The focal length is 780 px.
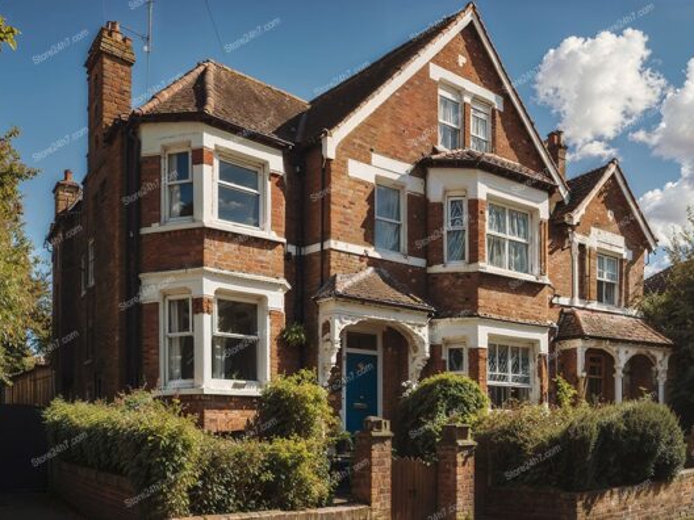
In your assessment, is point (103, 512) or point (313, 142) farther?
point (313, 142)

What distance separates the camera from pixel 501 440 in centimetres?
1347

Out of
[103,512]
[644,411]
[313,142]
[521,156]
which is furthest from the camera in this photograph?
[521,156]

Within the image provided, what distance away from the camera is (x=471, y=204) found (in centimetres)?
1818

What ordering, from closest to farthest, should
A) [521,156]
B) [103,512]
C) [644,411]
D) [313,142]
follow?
[103,512]
[644,411]
[313,142]
[521,156]

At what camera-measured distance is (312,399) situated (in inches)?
542

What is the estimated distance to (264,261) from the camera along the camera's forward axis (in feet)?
53.4

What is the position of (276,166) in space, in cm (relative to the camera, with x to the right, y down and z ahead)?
(-151, -202, 1689)

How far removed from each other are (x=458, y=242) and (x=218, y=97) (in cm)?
637

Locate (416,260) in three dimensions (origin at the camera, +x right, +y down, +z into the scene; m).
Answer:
(1.63, 0.01, 18.31)

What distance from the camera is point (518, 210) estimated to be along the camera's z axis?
19343 millimetres

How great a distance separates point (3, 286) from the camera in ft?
50.5

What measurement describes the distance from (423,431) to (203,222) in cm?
583

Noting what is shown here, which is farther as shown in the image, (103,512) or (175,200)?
(175,200)

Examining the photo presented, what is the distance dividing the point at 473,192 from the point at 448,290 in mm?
2386

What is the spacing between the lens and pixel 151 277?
622 inches

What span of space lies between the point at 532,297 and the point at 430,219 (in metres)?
3.33

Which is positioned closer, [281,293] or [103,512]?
[103,512]

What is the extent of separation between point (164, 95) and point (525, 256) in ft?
30.8

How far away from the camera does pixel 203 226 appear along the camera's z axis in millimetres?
15377

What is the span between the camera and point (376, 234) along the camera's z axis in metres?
18.0

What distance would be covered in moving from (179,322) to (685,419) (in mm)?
14187

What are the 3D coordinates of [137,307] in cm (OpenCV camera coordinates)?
(-423, 97, 1603)
